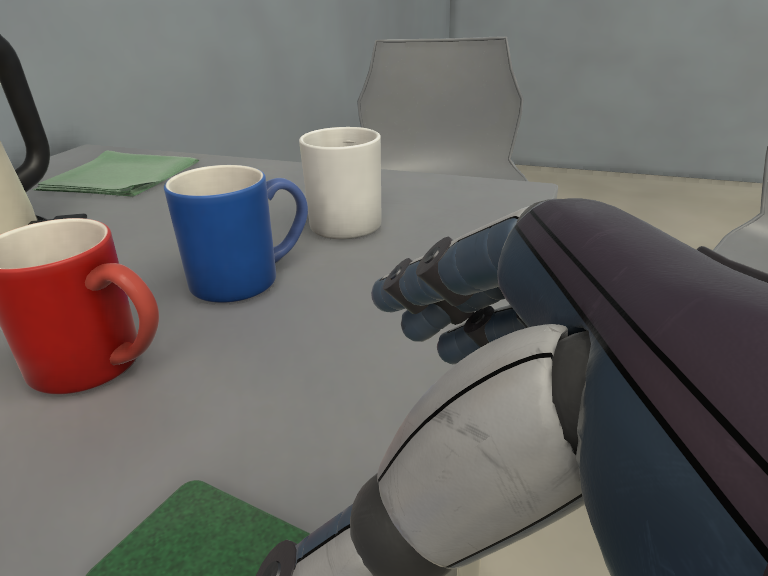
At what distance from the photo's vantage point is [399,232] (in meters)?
0.607

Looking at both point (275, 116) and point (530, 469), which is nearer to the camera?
point (530, 469)

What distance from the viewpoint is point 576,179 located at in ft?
9.562

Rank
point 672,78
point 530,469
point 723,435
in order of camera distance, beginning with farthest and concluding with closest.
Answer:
point 672,78 > point 530,469 > point 723,435

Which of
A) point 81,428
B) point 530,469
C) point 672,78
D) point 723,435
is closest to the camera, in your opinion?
point 723,435

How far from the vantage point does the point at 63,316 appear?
1.185 ft

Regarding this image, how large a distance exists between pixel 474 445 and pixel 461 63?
155.0 centimetres

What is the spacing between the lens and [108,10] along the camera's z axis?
985 millimetres

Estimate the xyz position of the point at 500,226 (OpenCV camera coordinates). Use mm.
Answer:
(25, -13, 126)

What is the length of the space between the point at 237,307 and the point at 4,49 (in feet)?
1.167

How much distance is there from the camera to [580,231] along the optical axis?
0.309 feet

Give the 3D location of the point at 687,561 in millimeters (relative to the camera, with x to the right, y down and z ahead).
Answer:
(28, 25, 53)

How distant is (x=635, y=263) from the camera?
80 mm

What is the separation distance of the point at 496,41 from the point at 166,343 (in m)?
1.287

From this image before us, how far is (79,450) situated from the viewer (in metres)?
0.345

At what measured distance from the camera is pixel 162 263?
22.06 inches

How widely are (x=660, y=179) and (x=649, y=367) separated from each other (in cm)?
315.6

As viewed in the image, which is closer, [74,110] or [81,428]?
[81,428]

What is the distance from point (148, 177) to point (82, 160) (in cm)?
17.1

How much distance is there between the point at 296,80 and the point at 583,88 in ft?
5.886

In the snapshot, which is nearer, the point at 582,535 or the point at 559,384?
the point at 559,384

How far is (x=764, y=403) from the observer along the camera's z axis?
5.4 cm

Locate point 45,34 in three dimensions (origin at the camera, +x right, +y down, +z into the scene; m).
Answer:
(-0.509, -0.381, 0.883)
